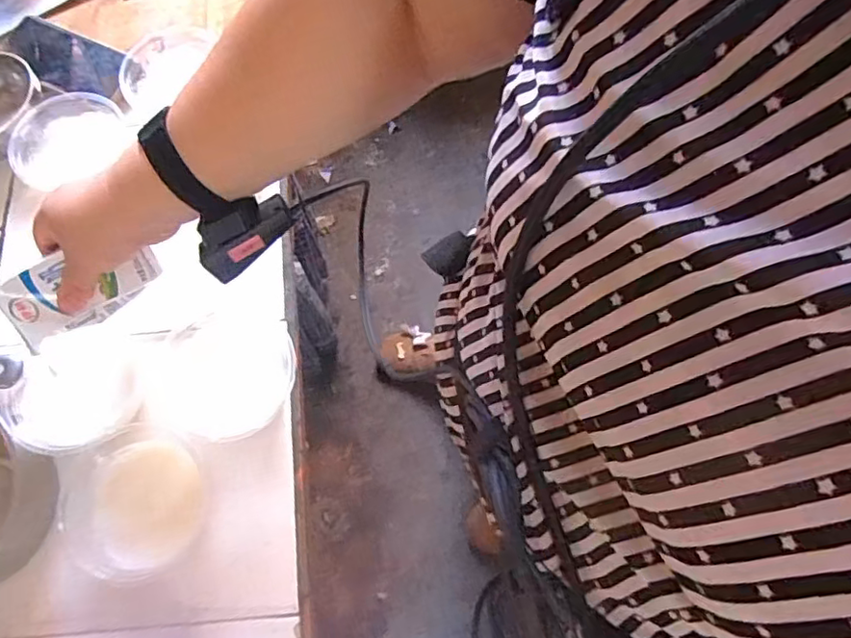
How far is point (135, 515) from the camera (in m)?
0.473
